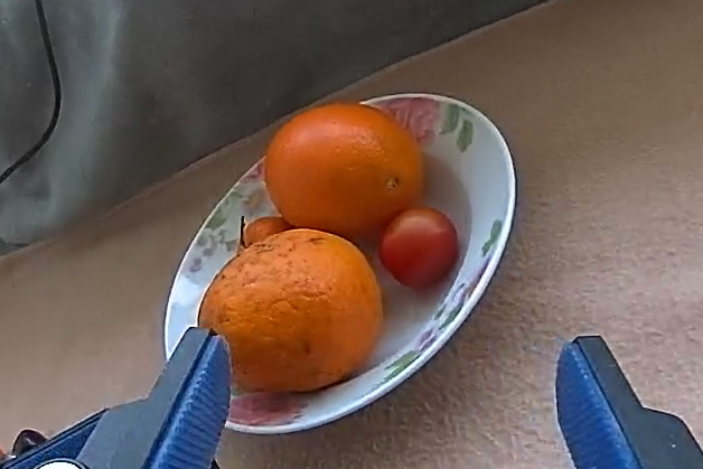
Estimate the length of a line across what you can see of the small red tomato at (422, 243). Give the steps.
Real size ≈ 3.3 cm
Opposite edges: (391, 275), (448, 218)
Size in the image = sqrt((448 - 391)^2 + (275 - 218)^2) = 81 px
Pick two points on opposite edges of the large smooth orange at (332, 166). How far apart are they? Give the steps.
Real size ≈ 7.3 cm
Opposite edges: (266, 152), (424, 186)
Size in the image = sqrt((424 - 266)^2 + (186 - 152)^2) = 162 px
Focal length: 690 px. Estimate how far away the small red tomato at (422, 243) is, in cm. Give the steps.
Distance = focal length * real size / size in the image = 690 * 3.3 / 81 = 28.1 cm
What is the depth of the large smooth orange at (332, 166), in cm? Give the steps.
Distance = focal length * real size / size in the image = 690 * 7.3 / 162 = 31.1 cm
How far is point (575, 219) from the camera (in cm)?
27.3
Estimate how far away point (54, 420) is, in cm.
36.5
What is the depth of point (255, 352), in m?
0.239
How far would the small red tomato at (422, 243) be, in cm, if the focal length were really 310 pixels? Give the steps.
Distance = focal length * real size / size in the image = 310 * 3.3 / 81 = 12.6 cm
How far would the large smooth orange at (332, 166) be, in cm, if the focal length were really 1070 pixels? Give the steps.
Distance = focal length * real size / size in the image = 1070 * 7.3 / 162 = 48.2 cm
